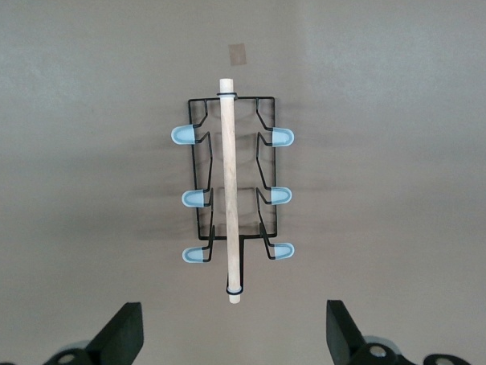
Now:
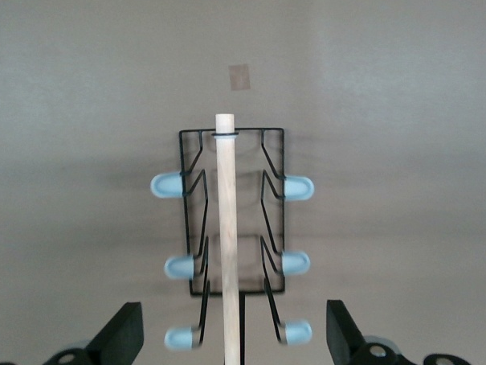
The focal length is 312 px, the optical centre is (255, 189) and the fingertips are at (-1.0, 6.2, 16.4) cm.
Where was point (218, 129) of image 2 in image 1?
[221, 90]
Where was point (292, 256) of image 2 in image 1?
[278, 190]
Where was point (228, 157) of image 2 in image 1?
[229, 111]
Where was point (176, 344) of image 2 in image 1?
[191, 258]
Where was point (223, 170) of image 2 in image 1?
[225, 121]
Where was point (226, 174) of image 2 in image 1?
[228, 124]
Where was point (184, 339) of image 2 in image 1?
[197, 255]
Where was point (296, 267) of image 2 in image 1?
[281, 198]
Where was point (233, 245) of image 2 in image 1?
[233, 178]
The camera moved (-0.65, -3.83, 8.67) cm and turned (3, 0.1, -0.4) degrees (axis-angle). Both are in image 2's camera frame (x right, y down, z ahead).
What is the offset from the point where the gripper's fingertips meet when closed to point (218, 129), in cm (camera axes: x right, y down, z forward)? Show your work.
Same point in image 1: (221, 90)
Lens distortion: small
Corrected for the turn = (221, 90) rotated by (-3, -0.1, 0.4) degrees = (222, 107)
Shift in y = 107 − 129 = -22 px
Pixels from centre = 107 − 189 = -82 px
Depth = (focal length × move down − pixels from centre × move ahead) / shift = (312 × (-3.83) − (-82) × 8.67) / (-22) = (-1194.96 − (-710.94)) / (-22) = -484.02 / (-22) = 22.0 cm
Right of the camera = (x − centre x) × depth / focal length = (218 − 255) × 22.0 / 312 = -2.6 cm
Down from the camera = (y − centre y) × depth / focal length = (129 − 189) × 22.0 / 312 = -4.2 cm
From the fingertips = (right, down, depth) − fingertips = (-2.6, -4.2, 22.0) − (-1.0, 6.2, 16.4) = (-1.6, -10.4, 5.6) cm
Would the fingertips close on that exact spot? no
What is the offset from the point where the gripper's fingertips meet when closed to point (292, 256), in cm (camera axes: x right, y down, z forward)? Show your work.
Same point in image 1: (278, 190)
Lens distortion: small
Corrected for the turn = (278, 190) rotated by (-3, -0.1, 0.4) degrees = (277, 207)
Shift in y = 207 − 256 = -49 px
Pixels from centre = 207 − 189 = 18 px
Depth = (focal length × move down − pixels from centre × move ahead) / shift = (312 × (-3.83) − 18 × 8.67) / (-49) = (-1194.96 − 156.06) / (-49) = -1351.02 / (-49) = 27.6 cm
Right of the camera = (x − centre x) × depth / focal length = (292 − 255) × 27.6 / 312 = 3.3 cm
Down from the camera = (y − centre y) × depth / focal length = (256 − 189) × 27.6 / 312 = 5.9 cm
From the fingertips = (right, down, depth) − fingertips = (3.3, 5.9, 27.6) − (-1.0, 6.2, 16.4) = (4.3, -0.3, 11.2) cm
Would the fingertips close on that exact spot? no
